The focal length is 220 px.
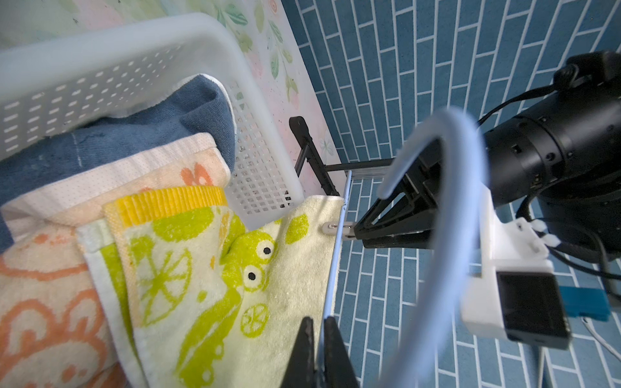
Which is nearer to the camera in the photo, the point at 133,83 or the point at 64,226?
the point at 64,226

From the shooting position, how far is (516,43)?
0.465 metres

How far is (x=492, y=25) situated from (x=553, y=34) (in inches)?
4.62

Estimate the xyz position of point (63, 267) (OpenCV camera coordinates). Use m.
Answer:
(-0.144, 0.035, 0.125)

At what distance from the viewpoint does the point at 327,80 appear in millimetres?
626

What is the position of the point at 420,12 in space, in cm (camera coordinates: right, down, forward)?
(22.7, -37.3, 46.2)

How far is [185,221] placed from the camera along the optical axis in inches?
6.90

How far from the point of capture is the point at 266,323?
0.846 feet

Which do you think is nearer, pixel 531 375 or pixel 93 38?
pixel 93 38

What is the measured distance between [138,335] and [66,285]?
0.056m

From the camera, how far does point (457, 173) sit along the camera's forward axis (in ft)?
0.223

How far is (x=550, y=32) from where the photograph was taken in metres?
0.439

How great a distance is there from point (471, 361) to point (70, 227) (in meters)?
0.692

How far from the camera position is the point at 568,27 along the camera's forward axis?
0.427m

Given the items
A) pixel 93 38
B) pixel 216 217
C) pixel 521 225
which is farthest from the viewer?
pixel 216 217

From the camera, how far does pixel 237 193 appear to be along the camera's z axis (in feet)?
0.998

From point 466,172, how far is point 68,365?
207mm
